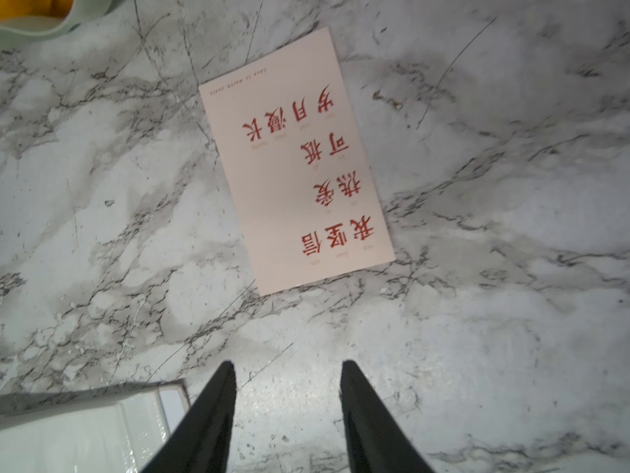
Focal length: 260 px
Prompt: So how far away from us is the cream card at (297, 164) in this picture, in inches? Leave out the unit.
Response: 7.0

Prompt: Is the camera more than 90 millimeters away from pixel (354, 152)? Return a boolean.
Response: True

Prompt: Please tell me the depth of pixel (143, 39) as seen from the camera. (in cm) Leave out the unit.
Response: 18.4

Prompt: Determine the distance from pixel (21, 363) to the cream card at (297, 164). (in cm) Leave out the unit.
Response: 30.5

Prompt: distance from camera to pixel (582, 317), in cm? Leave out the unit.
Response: 16.6

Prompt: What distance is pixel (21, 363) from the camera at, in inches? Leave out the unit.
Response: 8.7

